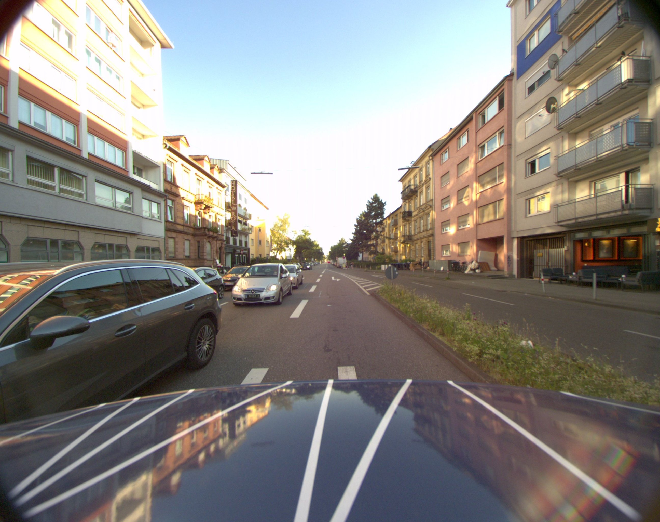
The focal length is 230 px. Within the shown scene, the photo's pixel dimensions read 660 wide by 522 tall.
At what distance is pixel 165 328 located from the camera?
2729 mm

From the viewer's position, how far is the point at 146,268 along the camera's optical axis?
65.0ft

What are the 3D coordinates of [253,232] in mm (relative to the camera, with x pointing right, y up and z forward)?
(-16195, 6505, 48157)

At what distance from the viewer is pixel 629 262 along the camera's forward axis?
13697mm

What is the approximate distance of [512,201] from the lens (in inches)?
701

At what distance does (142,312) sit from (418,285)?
15566mm

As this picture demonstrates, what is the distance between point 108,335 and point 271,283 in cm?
648

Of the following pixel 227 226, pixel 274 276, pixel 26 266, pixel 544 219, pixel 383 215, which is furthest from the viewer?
pixel 383 215

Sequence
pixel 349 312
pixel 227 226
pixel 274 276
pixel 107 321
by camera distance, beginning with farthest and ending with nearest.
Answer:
1. pixel 227 226
2. pixel 274 276
3. pixel 349 312
4. pixel 107 321

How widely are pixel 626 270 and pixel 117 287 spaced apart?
2247 cm

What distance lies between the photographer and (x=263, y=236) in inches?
1975

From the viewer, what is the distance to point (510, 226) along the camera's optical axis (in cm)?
1786

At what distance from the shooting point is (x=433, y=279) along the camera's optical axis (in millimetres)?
20202

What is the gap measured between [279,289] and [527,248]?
18.7 metres

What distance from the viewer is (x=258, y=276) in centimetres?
1029

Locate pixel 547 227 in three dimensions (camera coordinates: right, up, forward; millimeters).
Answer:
(13895, 2308, 14904)

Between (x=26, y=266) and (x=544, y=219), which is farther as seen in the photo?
(x=544, y=219)

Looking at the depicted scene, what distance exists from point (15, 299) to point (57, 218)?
1732 cm

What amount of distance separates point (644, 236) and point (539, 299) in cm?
566

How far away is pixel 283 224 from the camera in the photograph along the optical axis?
193 feet

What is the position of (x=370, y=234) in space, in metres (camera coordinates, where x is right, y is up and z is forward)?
(8.32, 6.30, 49.67)

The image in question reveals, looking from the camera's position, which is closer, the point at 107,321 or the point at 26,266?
the point at 107,321

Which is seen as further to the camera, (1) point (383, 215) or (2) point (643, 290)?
(1) point (383, 215)
